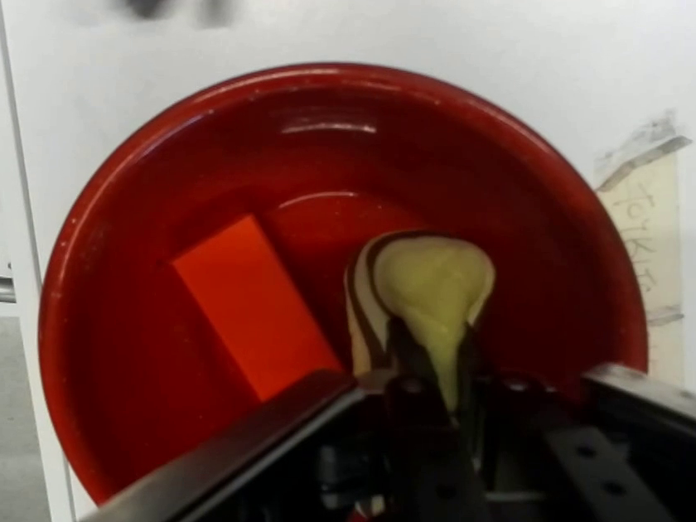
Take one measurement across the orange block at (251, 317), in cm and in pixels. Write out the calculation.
Real size ≈ 2.8 cm
Opposite edges: (220, 336), (297, 291)
Apparent size = √((297 - 220)² + (336 - 291)²) = 89 px
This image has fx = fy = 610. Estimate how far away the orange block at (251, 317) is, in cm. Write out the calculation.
Depth = focal length × real size / apparent size = 610 × 2.8 / 89 = 19.2 cm
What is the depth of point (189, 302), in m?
0.19
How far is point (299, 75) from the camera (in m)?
0.15
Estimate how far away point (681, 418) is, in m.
0.11
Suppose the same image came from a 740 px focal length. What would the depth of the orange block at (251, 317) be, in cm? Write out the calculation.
Depth = focal length × real size / apparent size = 740 × 2.8 / 89 = 23.3 cm
